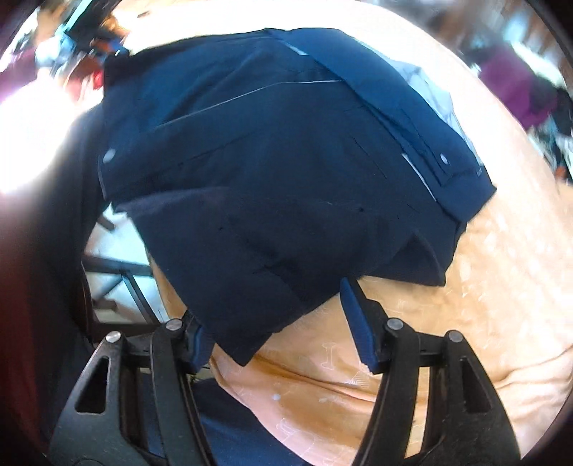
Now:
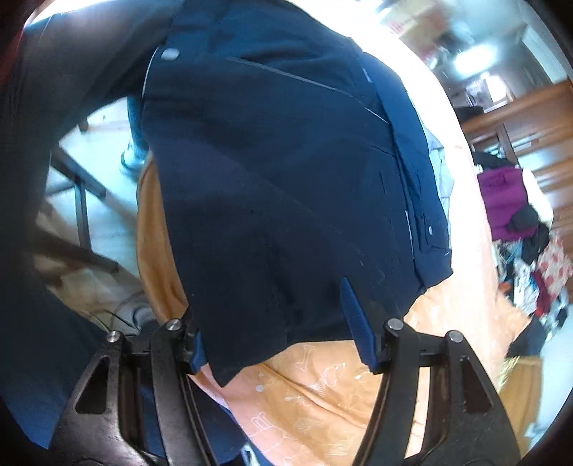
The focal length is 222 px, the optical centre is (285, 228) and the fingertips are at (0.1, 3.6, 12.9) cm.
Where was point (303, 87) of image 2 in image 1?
[226, 109]
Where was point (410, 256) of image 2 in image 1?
[430, 198]
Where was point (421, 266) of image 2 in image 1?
[448, 203]
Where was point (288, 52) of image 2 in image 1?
[205, 85]
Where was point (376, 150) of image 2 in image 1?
[336, 115]
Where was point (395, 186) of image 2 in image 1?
[377, 137]
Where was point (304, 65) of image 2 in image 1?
[222, 87]
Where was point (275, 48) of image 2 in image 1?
[191, 91]
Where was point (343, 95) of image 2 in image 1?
[272, 88]
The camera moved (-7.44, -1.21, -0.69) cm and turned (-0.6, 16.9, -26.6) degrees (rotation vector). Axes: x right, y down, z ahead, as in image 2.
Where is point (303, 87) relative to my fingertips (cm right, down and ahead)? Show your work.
Same point in image 1: (226, 109)
Lens distortion: significant, but it mostly cancels in the depth
Corrected for the turn = (226, 109) rotated by (0.6, -16.9, 26.6) degrees = (220, 64)
Parallax in x = 220 − 303 = -83 px
Pixels from centre = 220 − 285 = -65 px
Depth = (focal length × move right − pixels from centre × move ahead) / parallax = (222 × (-7.44) − (-65) × (-0.69)) / (-83) = (-1651.68 − 44.85) / (-83) = -1696.53 / (-83) = 20.4 cm
Right of the camera ≈ 1.9 cm
Down from the camera ≈ -15.1 cm
Offset = (right, down, depth) − fingertips = (1.9, -15.1, 20.4) − (0.1, 3.6, 12.9) = (1.8, -18.7, 7.5) cm
Between the fingers? no
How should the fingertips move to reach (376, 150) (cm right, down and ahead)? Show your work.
Same point in image 1: (336, 115)
Lens distortion: significant, but it mostly cancels in the depth
Corrected for the turn = (336, 115) rotated by (0.6, -16.9, 26.6) degrees = (315, 137)
Parallax in x = 315 − 376 = -61 px
Pixels from centre = 315 − 285 = 30 px
Depth = (focal length × move right − pixels from centre × move ahead) / parallax = (222 × (-7.44) − 30 × (-0.69)) / (-61) = (-1651.68 − (-20.7)) / (-61) = -1630.98 / (-61) = 26.7 cm
Right of the camera ≈ 12.1 cm
Down from the camera ≈ -10.4 cm
Offset = (right, down, depth) − fingertips = (12.1, -10.4, 26.7) − (0.1, 3.6, 12.9) = (12.0, -14.0, 13.8) cm
Between the fingers? no
